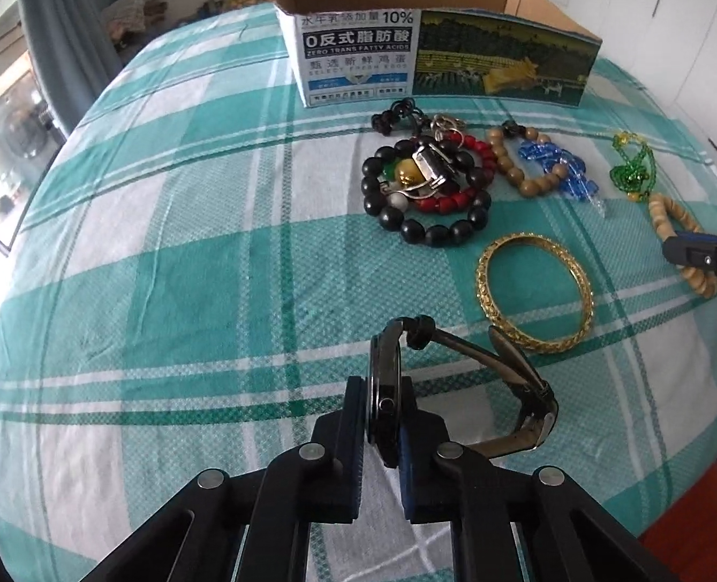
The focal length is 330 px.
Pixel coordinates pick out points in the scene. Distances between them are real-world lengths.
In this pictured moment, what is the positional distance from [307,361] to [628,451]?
16.3 centimetres

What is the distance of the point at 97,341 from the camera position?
14.0 centimetres

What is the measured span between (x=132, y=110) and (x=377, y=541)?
0.431 meters

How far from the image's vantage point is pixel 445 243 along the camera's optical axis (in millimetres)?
159

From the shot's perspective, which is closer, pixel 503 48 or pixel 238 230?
pixel 238 230

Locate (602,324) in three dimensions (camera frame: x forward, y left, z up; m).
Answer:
(0.139, -0.128, -0.017)

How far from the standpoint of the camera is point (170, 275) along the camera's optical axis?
15.9 centimetres

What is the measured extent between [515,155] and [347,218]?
13.2cm

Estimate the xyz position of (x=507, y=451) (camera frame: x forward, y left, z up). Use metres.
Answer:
(0.103, -0.054, -0.059)

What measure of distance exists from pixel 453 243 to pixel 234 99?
0.766 ft

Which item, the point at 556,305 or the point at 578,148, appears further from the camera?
the point at 578,148

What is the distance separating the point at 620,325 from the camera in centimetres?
13.8

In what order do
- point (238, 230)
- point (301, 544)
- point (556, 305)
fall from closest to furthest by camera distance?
point (301, 544) < point (556, 305) < point (238, 230)

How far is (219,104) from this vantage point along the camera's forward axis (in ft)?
0.800

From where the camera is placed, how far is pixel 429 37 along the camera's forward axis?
0.606ft

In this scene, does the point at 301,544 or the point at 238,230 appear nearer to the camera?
the point at 301,544

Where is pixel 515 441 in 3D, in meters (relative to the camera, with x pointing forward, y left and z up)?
(0.103, -0.058, -0.056)

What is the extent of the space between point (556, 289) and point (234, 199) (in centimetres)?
18.8

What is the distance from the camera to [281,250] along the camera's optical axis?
163 millimetres

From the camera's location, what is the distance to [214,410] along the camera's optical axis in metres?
0.126

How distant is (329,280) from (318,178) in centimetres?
7.1

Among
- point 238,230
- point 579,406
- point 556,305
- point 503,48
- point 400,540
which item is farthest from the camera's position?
point 503,48

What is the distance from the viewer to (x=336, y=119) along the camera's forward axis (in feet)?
0.719
